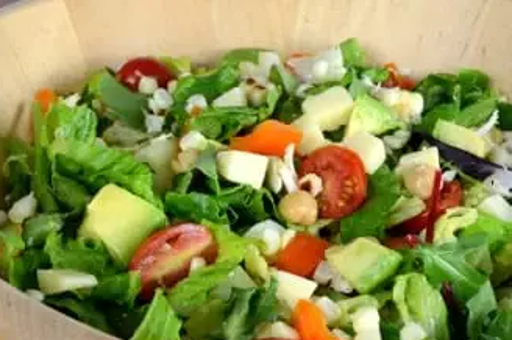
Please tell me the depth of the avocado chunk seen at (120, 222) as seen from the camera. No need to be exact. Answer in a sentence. The depth of the avocado chunk seen at (120, 222) is 54 centimetres.
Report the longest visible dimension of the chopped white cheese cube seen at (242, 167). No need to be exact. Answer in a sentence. Judging from the image, the chopped white cheese cube seen at (242, 167) is about 2 centimetres long.
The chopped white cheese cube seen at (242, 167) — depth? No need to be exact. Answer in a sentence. The depth of the chopped white cheese cube seen at (242, 167) is 57 centimetres.
